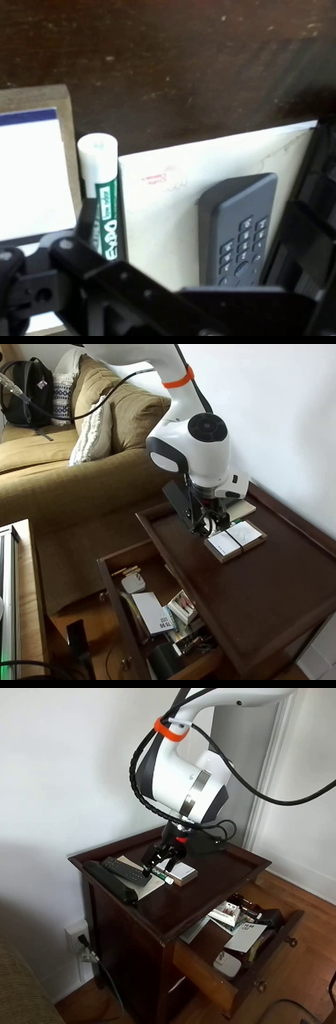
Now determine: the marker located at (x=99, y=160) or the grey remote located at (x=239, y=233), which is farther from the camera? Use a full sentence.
Of the marker located at (x=99, y=160) and the grey remote located at (x=239, y=233), the one farther from the camera is the grey remote.
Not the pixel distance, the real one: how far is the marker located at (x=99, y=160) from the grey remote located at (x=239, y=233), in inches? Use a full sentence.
Between the marker located at (x=99, y=160) and the grey remote located at (x=239, y=233), the distance is 3.5 inches.
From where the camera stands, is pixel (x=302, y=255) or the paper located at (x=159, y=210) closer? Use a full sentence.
Looking at pixel (x=302, y=255) and the paper located at (x=159, y=210), what sits nearer the lens is pixel (x=302, y=255).
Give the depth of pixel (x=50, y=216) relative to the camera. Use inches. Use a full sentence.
Pixel (x=50, y=216) is at a depth of 6.2 inches.
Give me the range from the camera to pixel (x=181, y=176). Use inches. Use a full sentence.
In this image, the depth of pixel (x=181, y=176) is roughly 7.7 inches.
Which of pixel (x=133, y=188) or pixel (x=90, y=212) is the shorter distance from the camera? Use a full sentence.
The nearer to the camera, of pixel (x=133, y=188) and pixel (x=90, y=212), is pixel (x=90, y=212).
